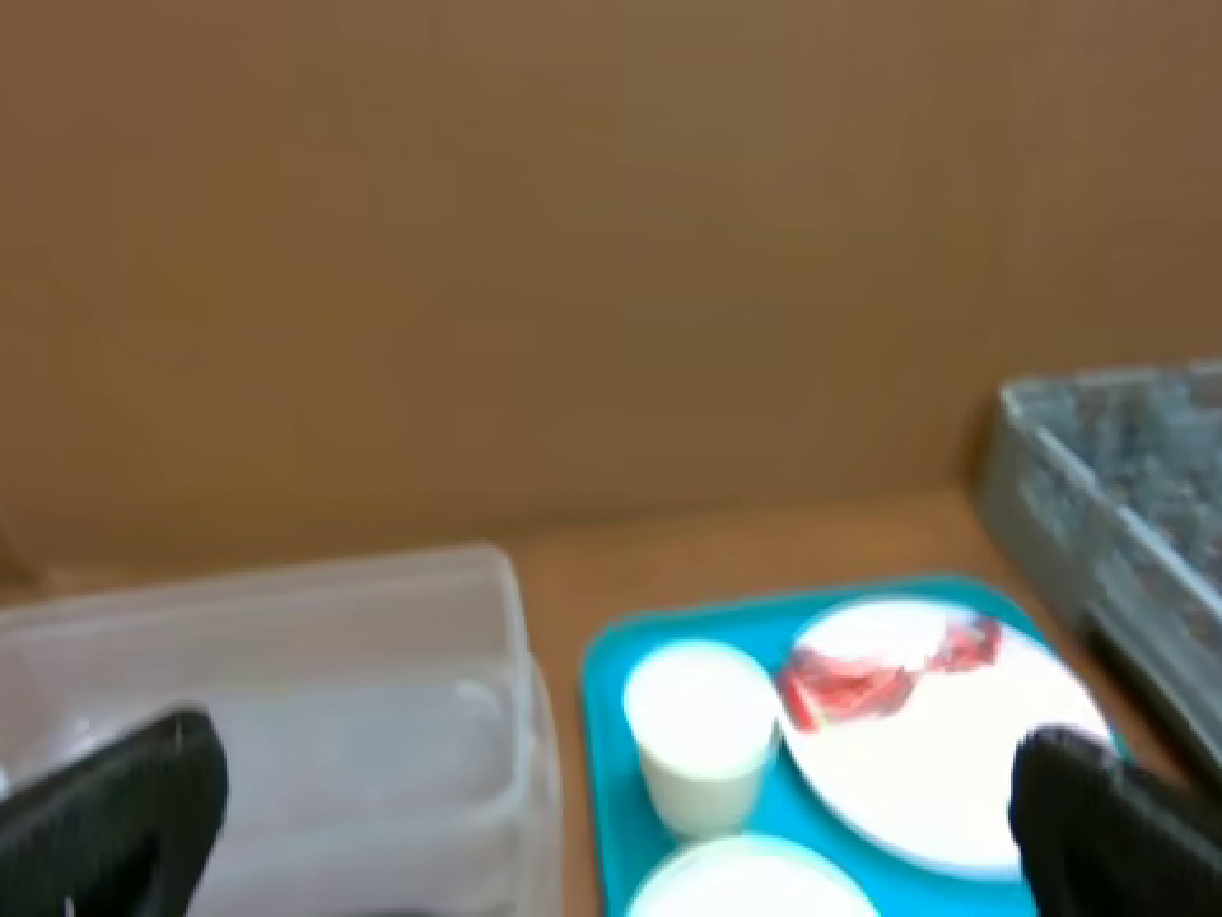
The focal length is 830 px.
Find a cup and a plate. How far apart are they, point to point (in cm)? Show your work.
Cup: at (701, 696), depth ≈ 42.5 cm
Plate: at (920, 686), depth ≈ 47.9 cm
Difference across the image ≈ 13.3 cm
Depth difference = 47.9 - 42.5 = 5.4 cm
Straight-line distance = sqrt(difference across the image^2 + depth difference^2) = sqrt(13.3^2 + 5.4^2) = 14.4 cm
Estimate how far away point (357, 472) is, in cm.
64.9
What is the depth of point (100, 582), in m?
0.667
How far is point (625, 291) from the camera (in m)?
0.585
